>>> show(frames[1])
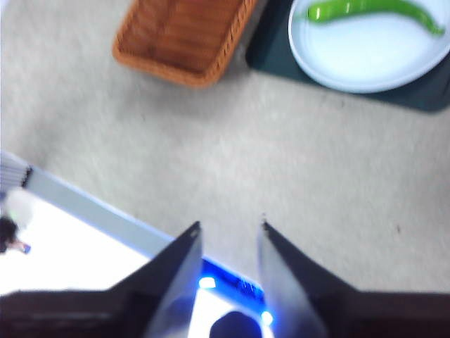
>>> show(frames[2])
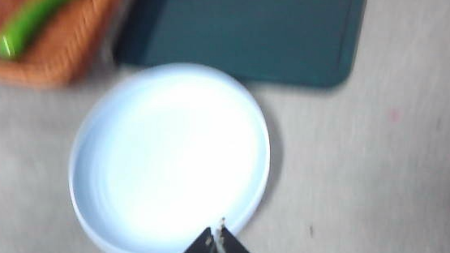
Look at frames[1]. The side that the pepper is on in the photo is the right.
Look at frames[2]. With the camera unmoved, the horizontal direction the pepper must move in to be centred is right.
